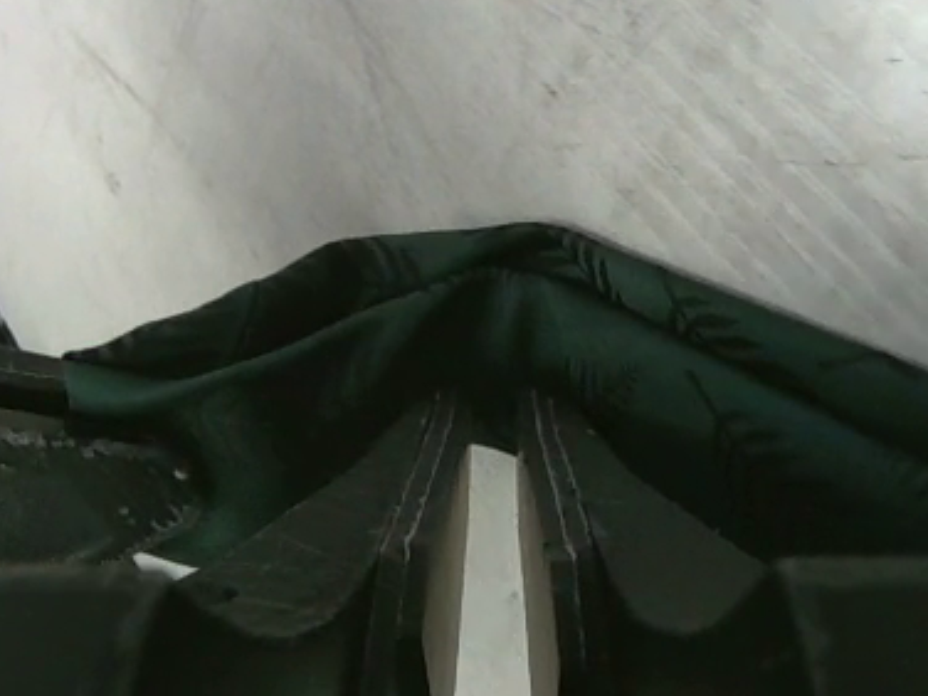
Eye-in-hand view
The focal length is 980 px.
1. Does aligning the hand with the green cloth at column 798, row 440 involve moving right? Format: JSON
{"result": true}
